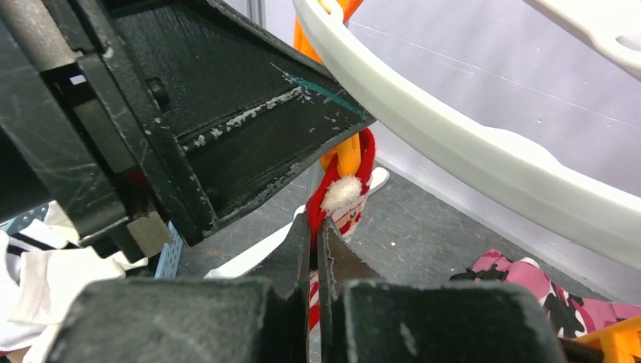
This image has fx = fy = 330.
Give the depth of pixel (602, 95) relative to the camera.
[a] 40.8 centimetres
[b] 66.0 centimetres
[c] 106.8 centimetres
[a] 40.8 centimetres
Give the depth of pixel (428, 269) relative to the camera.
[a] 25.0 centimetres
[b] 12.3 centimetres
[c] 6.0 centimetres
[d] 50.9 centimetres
[d] 50.9 centimetres
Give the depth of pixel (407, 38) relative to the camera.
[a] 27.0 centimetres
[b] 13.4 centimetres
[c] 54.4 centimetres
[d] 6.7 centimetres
[c] 54.4 centimetres
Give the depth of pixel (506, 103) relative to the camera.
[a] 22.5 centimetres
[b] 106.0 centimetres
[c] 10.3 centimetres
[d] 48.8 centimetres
[d] 48.8 centimetres
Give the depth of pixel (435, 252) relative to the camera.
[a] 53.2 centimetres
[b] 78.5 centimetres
[a] 53.2 centimetres
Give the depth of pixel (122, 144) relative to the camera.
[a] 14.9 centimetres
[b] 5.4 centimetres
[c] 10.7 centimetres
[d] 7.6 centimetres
[d] 7.6 centimetres
